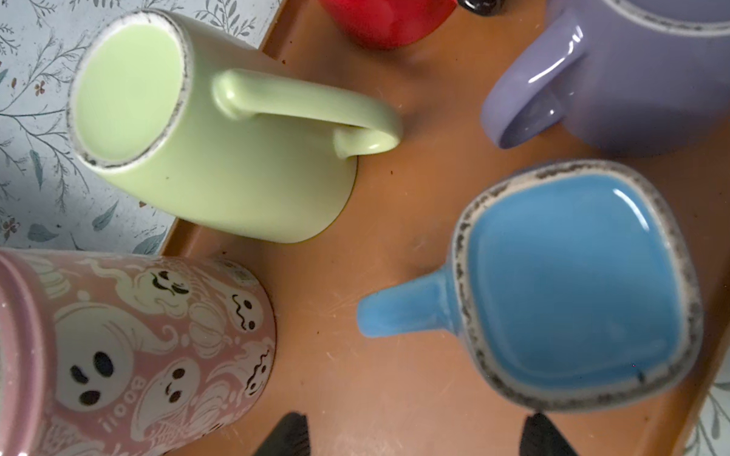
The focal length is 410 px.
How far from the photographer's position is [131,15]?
15.5cm

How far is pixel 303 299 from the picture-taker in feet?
0.76

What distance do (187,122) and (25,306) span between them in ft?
0.23

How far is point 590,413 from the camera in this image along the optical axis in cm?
16.9

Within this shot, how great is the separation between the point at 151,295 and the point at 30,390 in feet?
0.15

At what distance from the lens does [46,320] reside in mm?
141

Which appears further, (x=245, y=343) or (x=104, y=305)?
(x=245, y=343)

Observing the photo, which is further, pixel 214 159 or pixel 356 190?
pixel 356 190

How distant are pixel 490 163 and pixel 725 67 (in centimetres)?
10.3

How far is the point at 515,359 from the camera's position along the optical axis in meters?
0.09

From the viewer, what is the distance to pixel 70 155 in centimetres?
32.7

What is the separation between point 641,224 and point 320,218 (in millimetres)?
160

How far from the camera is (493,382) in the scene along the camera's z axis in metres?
0.09

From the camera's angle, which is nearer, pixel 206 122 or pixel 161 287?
pixel 206 122

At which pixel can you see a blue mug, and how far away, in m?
(572, 289), 0.087 m

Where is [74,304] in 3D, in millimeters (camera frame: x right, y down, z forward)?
(-94, 23, 150)

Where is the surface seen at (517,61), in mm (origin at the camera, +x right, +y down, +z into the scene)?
(54, -55, 135)

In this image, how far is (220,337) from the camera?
199mm
